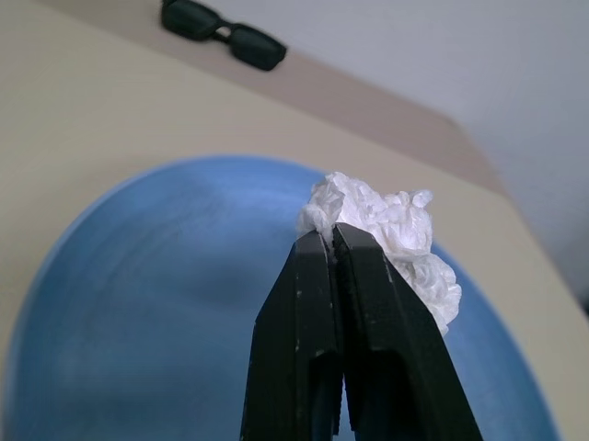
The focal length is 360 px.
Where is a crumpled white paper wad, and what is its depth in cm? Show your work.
Position in the image: (391, 225)
Edges: (321, 183), (456, 277)
Span in the image = √((456 − 321)² + (277 − 183)²) = 165 px
Physical span ≈ 5.2 cm
Distance = focal length × physical span ÷ span in the image = 360 × 5.2 ÷ 165 = 11.3 cm
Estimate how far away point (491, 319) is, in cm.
19.9
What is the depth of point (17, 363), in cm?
11.0
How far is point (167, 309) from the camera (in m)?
0.145
